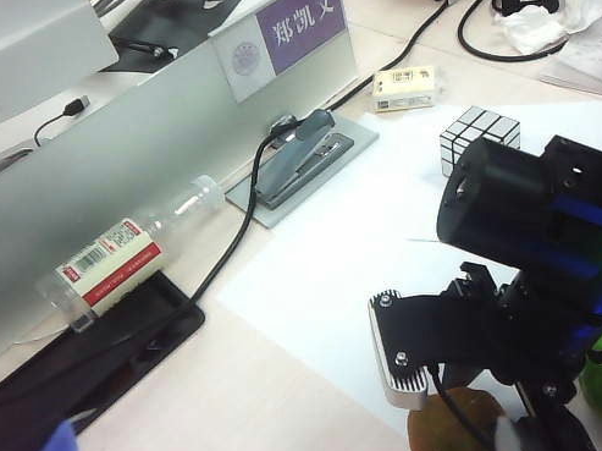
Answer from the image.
Taking its longest dimension, the plastic bottle measures about 7.7 inches.
For the plastic bottle, the width is 2.4 inches.
